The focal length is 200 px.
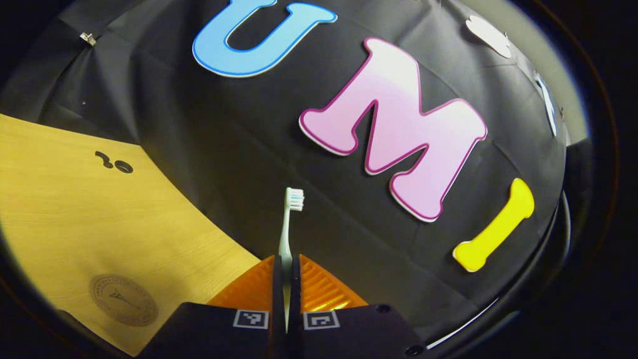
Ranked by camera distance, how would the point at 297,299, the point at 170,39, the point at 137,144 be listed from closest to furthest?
the point at 297,299, the point at 170,39, the point at 137,144

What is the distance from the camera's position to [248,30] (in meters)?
0.32

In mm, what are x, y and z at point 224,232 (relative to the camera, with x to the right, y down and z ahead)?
(-241, 163, 468)

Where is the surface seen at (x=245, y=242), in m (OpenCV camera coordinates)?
(-0.178, 0.181, 0.455)

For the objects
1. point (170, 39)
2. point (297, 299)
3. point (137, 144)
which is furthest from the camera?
point (137, 144)

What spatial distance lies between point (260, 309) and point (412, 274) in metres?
0.42

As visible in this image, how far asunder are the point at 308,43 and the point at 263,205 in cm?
40.3

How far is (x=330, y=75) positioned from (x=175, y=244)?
479 mm

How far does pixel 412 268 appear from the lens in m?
0.37

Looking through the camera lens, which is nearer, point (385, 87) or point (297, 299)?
point (297, 299)

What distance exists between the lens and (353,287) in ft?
1.38

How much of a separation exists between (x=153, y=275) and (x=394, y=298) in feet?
1.65

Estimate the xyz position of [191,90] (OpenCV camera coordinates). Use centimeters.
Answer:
(-30.1, -24.5, 36.8)

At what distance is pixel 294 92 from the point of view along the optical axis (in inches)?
13.76

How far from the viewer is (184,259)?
28.1 centimetres

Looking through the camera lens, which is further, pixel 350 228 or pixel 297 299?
pixel 350 228

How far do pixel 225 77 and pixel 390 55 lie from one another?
14.15 inches

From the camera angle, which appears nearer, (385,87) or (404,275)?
(385,87)

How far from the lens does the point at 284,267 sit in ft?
0.42

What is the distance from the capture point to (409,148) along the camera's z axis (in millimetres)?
352

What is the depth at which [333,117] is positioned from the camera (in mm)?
352

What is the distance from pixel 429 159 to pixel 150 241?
55.0 cm

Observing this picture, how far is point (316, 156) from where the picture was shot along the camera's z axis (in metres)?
0.37
